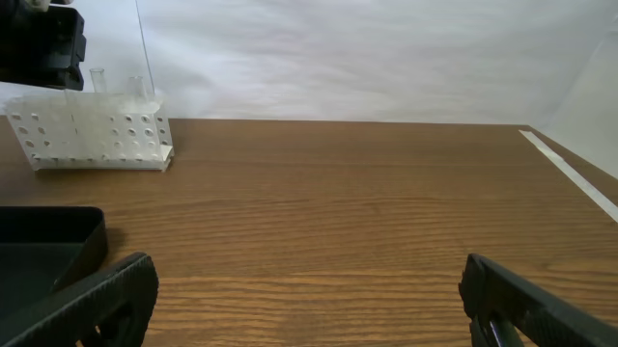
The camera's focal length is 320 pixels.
Query: Which vertical edge of the frame is the closest one to the white perforated rack near (82, 130), left or right?
Result: Left
Query: Suppose another picture is butted against this photo's left edge. Is the black tray near (52, 236) nearer that shared border than the opposite edge?
Result: Yes
